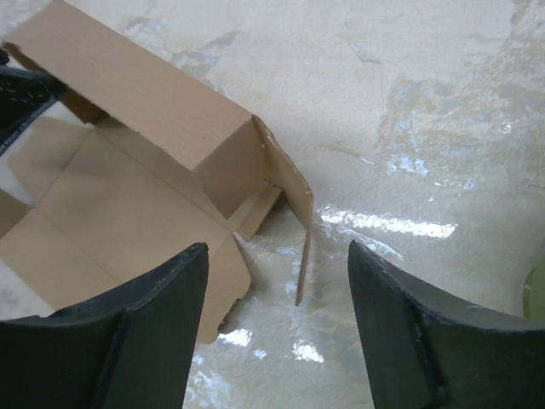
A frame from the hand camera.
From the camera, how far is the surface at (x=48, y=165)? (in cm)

31.8 cm

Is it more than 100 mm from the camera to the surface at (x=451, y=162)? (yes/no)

Yes

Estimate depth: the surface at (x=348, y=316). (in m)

0.240 m

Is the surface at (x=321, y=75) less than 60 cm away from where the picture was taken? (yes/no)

Yes

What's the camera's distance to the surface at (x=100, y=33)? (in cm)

21.4 cm

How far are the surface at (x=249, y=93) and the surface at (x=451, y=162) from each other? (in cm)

17.1 cm

